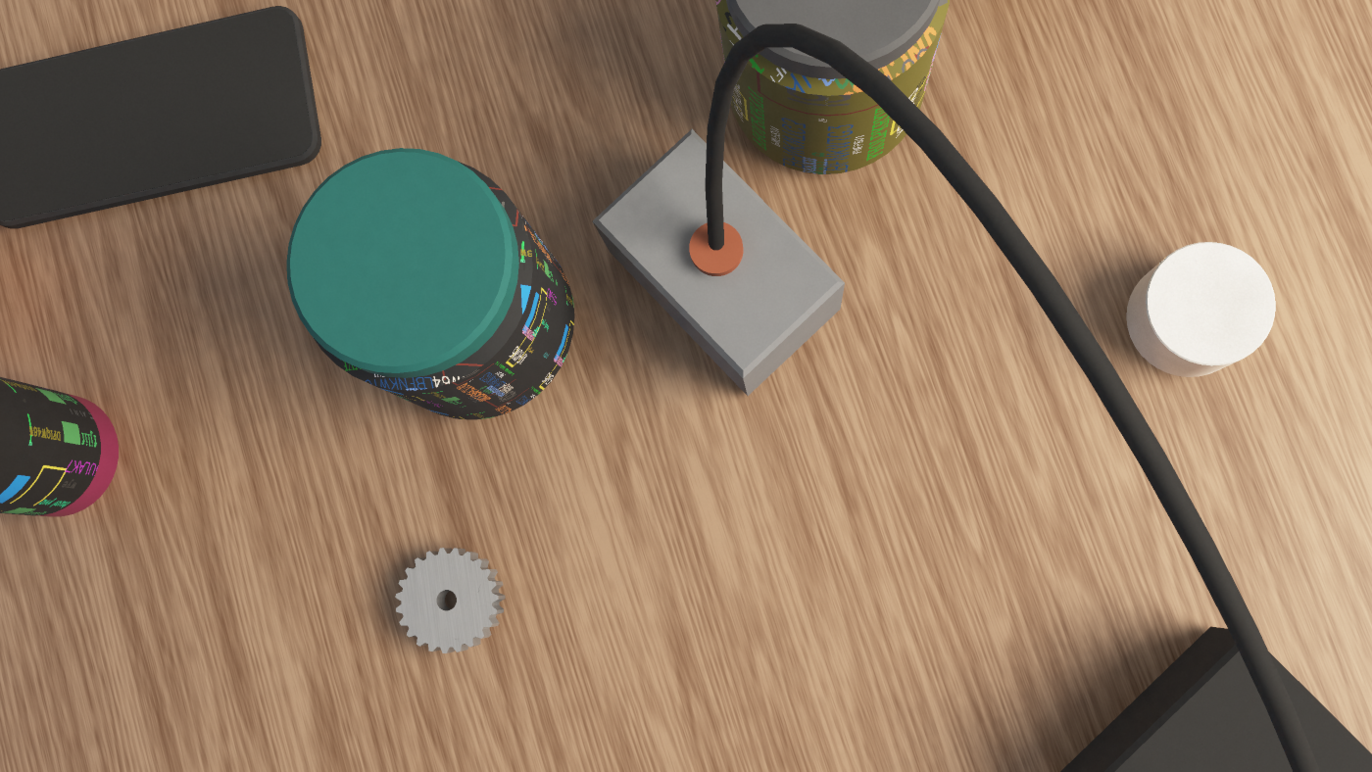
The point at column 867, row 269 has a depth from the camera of 0.552 meters.
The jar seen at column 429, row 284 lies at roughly 0.446 meters from the camera.
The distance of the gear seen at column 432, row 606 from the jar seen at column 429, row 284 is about 0.153 meters.
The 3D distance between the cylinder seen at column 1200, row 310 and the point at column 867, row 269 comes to 0.131 meters.
